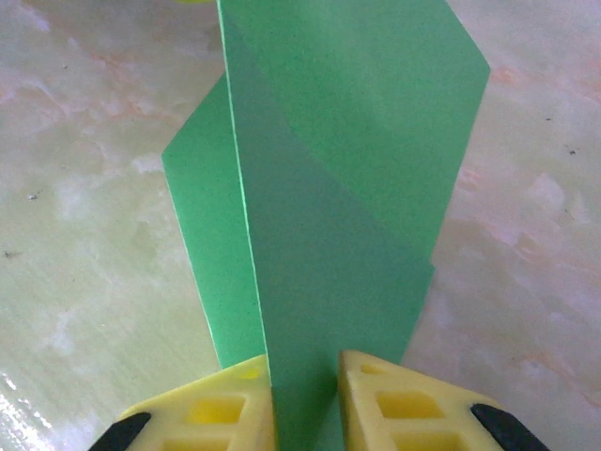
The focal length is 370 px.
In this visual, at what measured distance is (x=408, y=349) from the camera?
0.368 ft

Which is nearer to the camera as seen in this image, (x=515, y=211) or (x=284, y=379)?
(x=284, y=379)

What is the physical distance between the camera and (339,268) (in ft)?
0.33

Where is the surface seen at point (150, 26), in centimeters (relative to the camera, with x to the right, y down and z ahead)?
(-6.3, -8.2, 14.9)

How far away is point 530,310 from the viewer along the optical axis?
12.0cm

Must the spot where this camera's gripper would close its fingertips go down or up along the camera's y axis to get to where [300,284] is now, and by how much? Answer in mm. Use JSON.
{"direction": "up", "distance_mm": 22}

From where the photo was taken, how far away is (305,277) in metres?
0.09

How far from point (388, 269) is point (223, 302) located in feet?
0.17

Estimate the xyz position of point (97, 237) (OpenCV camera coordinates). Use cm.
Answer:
(-6.5, 0.4, 11.5)

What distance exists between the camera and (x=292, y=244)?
0.296 ft

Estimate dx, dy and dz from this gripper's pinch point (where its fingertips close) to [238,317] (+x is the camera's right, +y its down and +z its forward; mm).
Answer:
(-21, -9, 17)

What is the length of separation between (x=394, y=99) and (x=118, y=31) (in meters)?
0.11

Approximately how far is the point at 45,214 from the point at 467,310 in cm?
13.9

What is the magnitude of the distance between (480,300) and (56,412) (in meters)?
0.13

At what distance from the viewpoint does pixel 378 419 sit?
61 millimetres

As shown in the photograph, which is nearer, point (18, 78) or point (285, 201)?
point (285, 201)

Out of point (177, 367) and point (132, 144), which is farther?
point (132, 144)

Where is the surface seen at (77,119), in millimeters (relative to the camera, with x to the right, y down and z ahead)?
(-81, -38, 130)

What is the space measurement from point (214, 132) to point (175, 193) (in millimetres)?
27

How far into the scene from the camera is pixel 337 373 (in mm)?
90

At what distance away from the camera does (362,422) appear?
0.06m

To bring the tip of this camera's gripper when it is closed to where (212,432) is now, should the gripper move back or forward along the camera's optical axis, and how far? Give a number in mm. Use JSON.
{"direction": "back", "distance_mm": 34}

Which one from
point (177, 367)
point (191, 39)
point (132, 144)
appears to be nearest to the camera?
point (177, 367)

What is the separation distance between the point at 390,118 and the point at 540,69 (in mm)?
93

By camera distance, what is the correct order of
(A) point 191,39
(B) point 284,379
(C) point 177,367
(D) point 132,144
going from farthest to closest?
(A) point 191,39 > (D) point 132,144 > (C) point 177,367 > (B) point 284,379

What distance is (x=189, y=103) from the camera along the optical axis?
0.14m

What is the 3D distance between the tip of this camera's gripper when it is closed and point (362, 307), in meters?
0.02
